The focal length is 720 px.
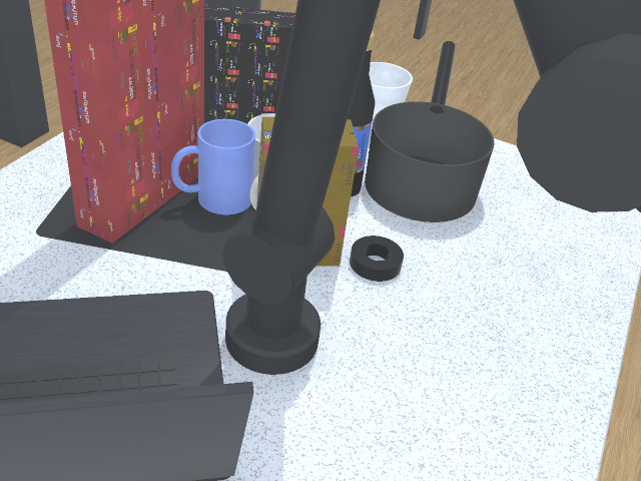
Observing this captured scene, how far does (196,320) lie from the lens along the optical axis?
78.7 cm

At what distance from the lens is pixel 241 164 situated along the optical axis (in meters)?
0.92

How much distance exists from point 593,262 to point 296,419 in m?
0.48

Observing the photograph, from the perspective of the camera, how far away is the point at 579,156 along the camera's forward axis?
1.119 ft

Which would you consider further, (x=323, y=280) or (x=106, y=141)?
(x=323, y=280)

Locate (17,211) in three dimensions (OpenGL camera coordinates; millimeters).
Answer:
(-387, 36, -917)

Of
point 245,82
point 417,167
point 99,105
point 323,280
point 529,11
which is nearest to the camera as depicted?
point 529,11

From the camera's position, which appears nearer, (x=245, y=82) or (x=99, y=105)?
(x=99, y=105)

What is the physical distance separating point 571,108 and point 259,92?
2.369ft

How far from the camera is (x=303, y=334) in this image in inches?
29.76

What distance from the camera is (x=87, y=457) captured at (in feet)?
1.75

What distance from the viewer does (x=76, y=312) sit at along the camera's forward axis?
77.8 cm

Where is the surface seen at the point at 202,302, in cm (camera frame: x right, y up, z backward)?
(-13.3, -6.9, -80.9)

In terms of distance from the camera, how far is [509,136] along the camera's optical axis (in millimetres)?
2818

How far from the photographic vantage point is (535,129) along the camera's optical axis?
34.5 cm

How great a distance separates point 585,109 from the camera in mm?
328

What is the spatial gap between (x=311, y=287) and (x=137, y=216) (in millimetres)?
244

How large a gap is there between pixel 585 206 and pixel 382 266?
53.1cm

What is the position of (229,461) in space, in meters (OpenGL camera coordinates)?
(-0.076, -0.186, -0.604)

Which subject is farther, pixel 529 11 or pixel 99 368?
pixel 99 368

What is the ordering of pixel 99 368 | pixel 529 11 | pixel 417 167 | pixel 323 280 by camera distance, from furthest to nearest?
pixel 417 167, pixel 323 280, pixel 99 368, pixel 529 11

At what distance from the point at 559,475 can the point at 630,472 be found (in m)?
1.12

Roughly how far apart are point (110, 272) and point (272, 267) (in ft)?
0.91
